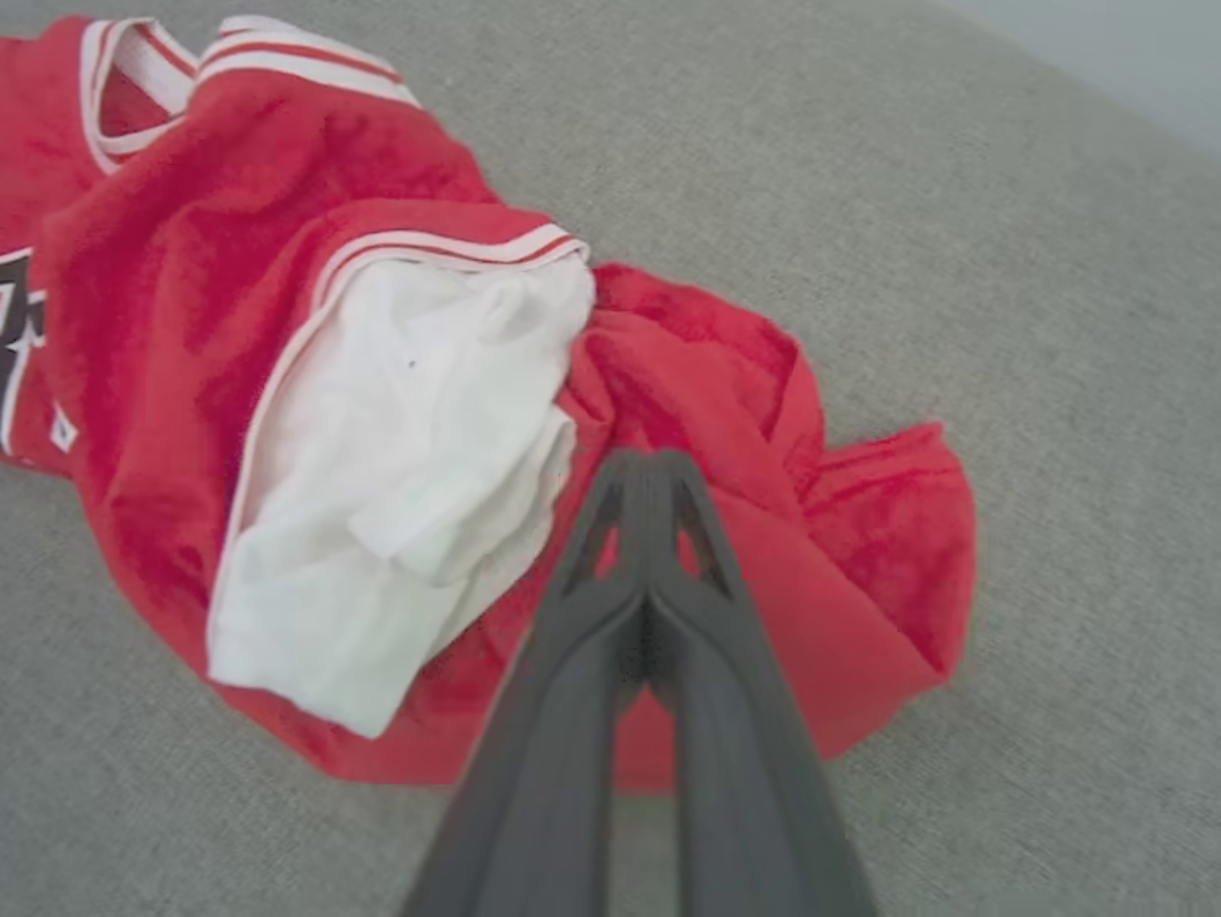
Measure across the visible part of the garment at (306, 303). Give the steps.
Actual size ≈ 14.5 cm
Opposite edges: (119, 587), (430, 117)
Size in the image = √((430 - 119)² + (587 - 117)²) = 564 px
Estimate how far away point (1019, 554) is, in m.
0.221
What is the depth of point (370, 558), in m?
0.158
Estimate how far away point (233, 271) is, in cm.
18.5
